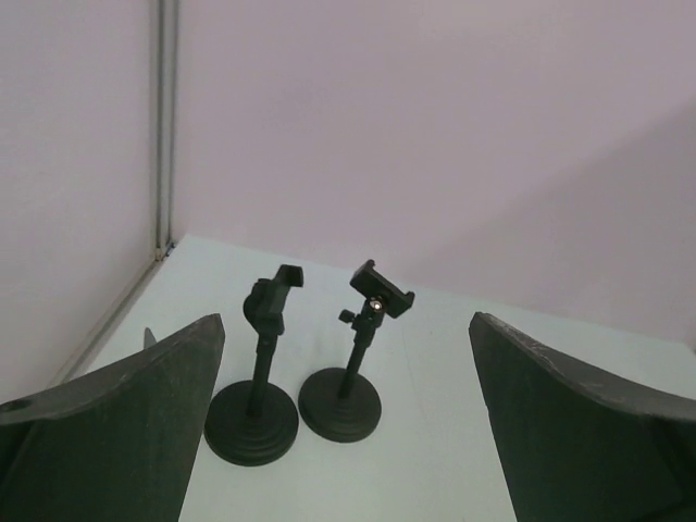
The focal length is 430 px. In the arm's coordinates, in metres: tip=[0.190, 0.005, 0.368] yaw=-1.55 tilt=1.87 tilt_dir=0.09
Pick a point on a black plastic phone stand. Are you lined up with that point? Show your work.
Black plastic phone stand: pixel (252, 423)
Going straight down, the gripper lands: below the image
Gap right in the image ≈ -0.035 m
Gap up in the image ≈ 0.201 m
Image right, in the arm's axes = (cos(yaw), sin(yaw)) = (cos(-1.55), sin(-1.55)) = (0.021, -1.000)
Image up, in the arm's axes = (-sin(yaw), cos(yaw)) = (1.000, 0.021)
Move = gap right × image right + gap up × image up = -0.035 × (0.021, -1.000) + 0.201 × (1.000, 0.021) = (0.200, 0.039) m
Target = tip + move = (0.190, 0.005) + (0.200, 0.039) = (0.390, 0.044) m
Length of the move = √(0.200² + 0.039²) = 0.204 m
Lined up (within 0.02 m)? 0.204 ≥ 0.02, so no
